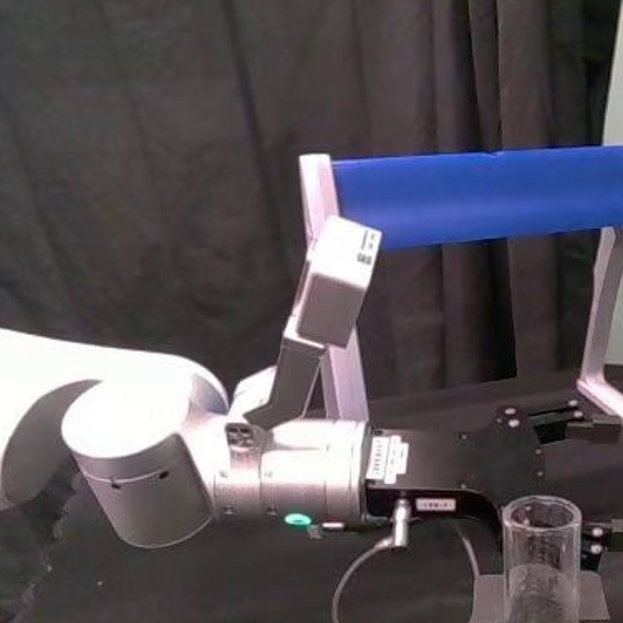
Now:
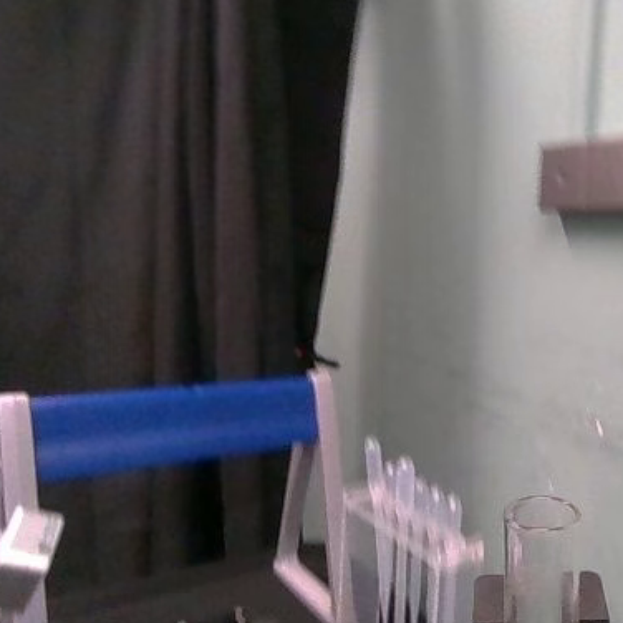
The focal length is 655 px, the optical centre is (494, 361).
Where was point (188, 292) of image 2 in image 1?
[468, 97]
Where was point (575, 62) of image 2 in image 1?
out of view
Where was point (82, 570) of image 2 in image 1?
[388, 393]
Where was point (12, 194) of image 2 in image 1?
[298, 10]
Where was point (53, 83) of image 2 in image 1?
out of view
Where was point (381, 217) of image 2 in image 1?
out of view
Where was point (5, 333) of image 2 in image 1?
hidden
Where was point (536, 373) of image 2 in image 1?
out of view
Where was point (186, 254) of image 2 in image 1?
[464, 52]
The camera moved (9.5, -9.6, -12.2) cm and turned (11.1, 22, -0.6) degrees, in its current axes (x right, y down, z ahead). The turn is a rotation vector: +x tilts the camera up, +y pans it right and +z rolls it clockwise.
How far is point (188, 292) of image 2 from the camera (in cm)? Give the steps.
In image 1: (468, 97)
Lens distortion: small
With the camera's turn undone = (468, 97) rotated by (-11.1, -22, 0.6) degrees = (210, 218)
Parallax in y = 218 - 292 = -74 px
Pixels from centre = 218 - 361 = -143 px
Depth = (focal length * move down - pixels from centre * move ahead) / parallax = (655 * (-9.6) - (-143) * (-12.2)) / (-74) = (-6288 - 1744.6) / (-74) = -8032.6 / (-74) = 108.5 cm
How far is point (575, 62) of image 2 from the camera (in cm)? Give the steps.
In image 1: out of view, so can't triangulate
Depth ≈ 91.1 cm
